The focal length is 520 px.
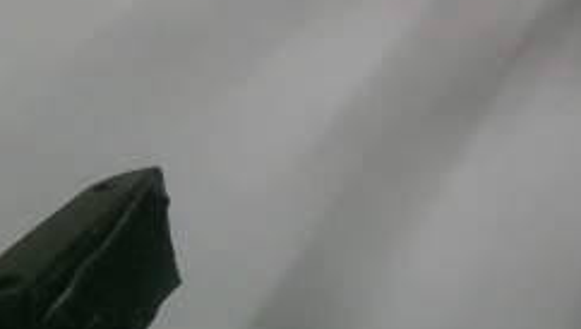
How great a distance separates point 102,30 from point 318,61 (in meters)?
0.083

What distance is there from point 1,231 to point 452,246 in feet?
0.454

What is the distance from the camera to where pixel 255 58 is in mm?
201

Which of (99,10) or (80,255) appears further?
(99,10)

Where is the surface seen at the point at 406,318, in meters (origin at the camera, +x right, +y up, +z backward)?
(0.035, -0.046, -0.154)

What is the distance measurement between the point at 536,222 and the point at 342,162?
70 mm

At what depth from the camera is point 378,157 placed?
0.593 ft

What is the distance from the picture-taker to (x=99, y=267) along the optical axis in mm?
76

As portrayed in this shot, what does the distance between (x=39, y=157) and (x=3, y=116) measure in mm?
22

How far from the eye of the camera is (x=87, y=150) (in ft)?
0.589

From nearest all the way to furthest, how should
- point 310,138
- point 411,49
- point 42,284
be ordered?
point 42,284 → point 310,138 → point 411,49

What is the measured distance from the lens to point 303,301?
0.513 feet

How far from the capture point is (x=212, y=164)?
7.00 inches

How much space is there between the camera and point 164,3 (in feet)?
0.698

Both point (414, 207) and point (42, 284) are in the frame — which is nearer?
point (42, 284)

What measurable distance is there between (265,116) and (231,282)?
0.060 metres

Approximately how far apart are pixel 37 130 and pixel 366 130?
11.1cm

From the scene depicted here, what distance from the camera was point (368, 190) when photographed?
17.4 centimetres

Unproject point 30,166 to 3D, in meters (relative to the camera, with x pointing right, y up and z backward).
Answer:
(-0.082, -0.001, -0.176)

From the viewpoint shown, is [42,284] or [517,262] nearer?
[42,284]

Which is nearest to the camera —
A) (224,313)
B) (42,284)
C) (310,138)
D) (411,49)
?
(42,284)

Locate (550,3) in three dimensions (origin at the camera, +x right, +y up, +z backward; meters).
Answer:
(0.118, 0.073, -0.222)

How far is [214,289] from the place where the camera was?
15.8cm
